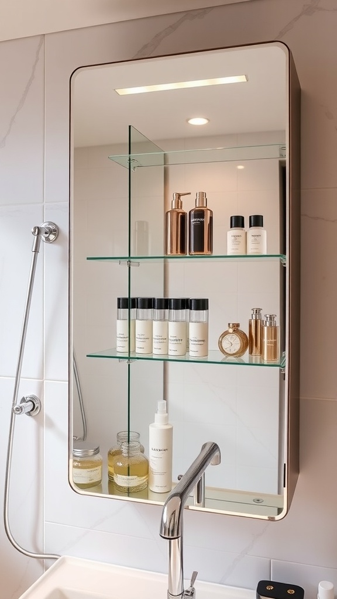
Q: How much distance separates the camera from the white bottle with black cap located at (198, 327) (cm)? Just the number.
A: 149.1
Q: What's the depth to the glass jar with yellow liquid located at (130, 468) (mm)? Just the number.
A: 1553
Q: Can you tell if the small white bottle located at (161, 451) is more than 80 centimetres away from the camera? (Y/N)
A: Y
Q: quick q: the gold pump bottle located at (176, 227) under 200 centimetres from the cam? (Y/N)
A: Y
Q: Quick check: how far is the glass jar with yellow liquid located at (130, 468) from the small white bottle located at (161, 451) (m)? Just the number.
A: 0.074
